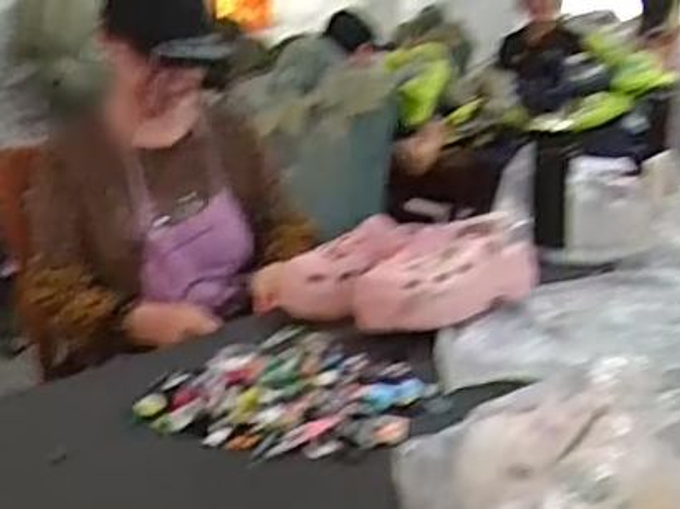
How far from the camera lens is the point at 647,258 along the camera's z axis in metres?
1.318

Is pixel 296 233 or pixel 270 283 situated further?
pixel 296 233

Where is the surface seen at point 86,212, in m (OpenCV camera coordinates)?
(-0.399, -0.067, 1.466)

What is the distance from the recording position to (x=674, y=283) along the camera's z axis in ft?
3.890

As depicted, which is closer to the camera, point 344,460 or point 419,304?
point 344,460

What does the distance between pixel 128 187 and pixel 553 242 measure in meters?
0.687

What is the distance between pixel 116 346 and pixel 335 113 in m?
0.849

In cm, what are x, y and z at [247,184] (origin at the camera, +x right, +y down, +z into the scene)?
(-16.4, -12.5, 165.4)

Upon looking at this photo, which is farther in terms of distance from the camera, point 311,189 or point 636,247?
point 311,189

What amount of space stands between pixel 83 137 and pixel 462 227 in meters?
0.739

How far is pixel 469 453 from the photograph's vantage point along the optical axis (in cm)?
70.5

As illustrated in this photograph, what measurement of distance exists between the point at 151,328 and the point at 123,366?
0.852 ft

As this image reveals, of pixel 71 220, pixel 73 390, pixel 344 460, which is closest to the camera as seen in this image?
pixel 344 460

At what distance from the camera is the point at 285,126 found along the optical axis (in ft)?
6.437

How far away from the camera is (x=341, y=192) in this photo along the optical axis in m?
2.202

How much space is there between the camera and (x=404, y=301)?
1.090 m

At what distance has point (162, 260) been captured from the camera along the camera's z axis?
1.539 metres

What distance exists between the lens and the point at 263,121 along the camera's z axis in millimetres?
1946

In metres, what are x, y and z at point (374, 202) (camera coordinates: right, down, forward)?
(0.082, -0.124, 2.221)

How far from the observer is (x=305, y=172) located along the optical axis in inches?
78.73

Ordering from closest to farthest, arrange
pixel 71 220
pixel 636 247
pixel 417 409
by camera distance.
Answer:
pixel 417 409, pixel 636 247, pixel 71 220

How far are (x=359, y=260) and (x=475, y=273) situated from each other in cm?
14.6

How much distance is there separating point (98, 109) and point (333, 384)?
812 mm
